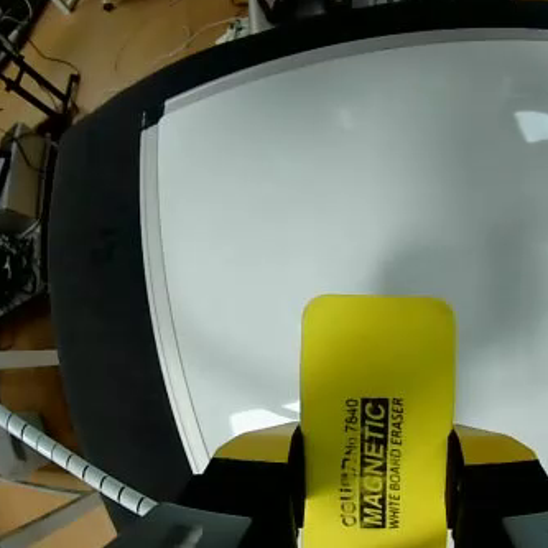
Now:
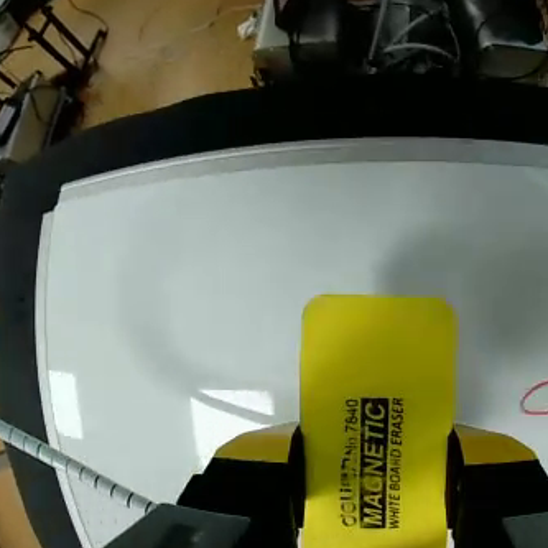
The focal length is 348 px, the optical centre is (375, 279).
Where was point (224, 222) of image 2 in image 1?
[385, 80]
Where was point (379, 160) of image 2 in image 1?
[484, 39]
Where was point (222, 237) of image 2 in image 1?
[388, 90]
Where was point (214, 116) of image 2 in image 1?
[338, 22]
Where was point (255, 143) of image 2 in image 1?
[387, 34]
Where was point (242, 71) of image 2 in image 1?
hidden
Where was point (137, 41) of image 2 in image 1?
[114, 76]
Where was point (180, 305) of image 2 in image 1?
[360, 144]
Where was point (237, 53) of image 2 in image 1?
hidden
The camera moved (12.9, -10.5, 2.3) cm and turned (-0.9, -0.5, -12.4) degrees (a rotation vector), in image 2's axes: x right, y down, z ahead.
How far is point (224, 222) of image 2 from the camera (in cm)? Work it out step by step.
Same point in image 1: (385, 80)
Lens distortion: too large to triangulate
Estimated depth ~ 19.2 cm
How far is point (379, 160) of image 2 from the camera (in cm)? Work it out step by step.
Same point in image 1: (484, 39)
Lens distortion: too large to triangulate
Estimated depth ~ 19.7 cm
